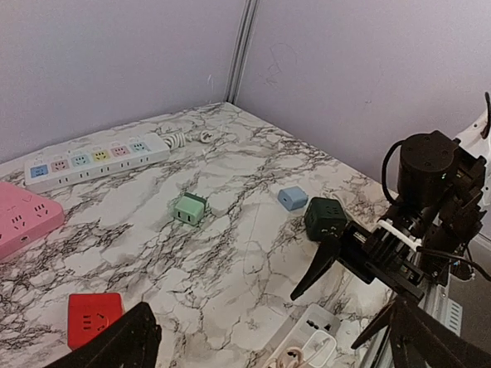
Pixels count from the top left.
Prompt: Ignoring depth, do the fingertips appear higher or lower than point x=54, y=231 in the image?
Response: Lower.

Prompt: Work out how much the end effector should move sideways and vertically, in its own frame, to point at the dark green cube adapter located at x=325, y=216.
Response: Right 8.8 centimeters, down 16.3 centimeters.

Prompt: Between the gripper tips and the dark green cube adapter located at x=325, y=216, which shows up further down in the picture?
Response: The gripper tips.

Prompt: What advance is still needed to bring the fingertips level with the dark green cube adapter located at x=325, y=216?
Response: 32.0 centimeters.

